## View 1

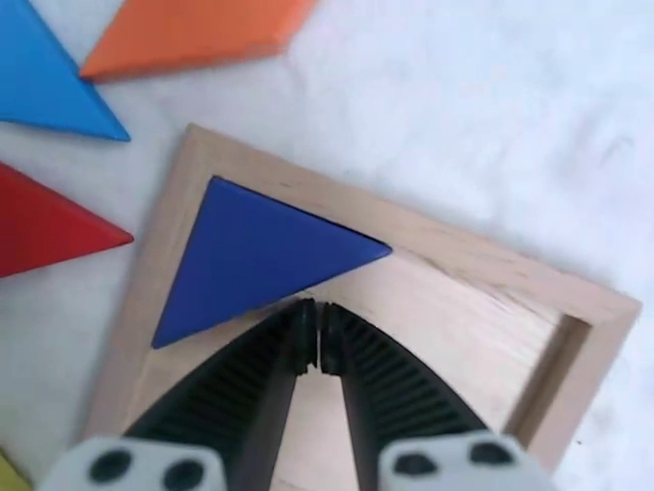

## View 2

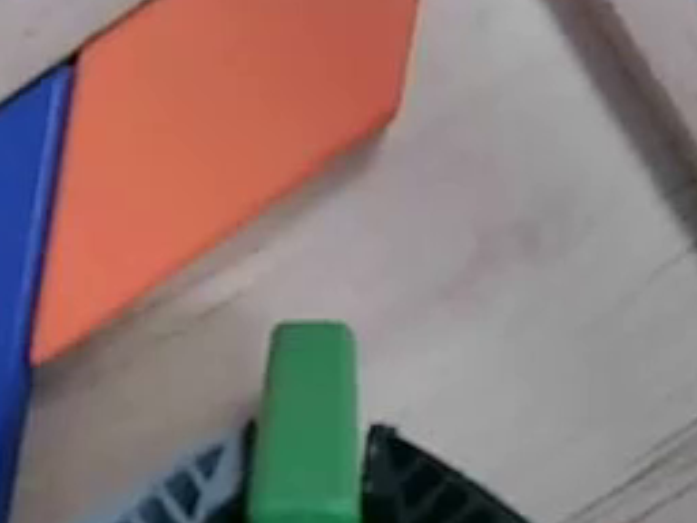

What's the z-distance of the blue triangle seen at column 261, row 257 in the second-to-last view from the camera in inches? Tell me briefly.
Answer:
It's roughly 4.6 in from the lens.
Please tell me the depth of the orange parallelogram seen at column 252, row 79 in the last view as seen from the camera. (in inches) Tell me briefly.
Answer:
About 5.4 in from the camera.
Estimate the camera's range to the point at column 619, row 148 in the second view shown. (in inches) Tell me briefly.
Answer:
Roughly 5.8 in.
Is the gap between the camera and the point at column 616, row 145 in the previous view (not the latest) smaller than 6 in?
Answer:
Yes
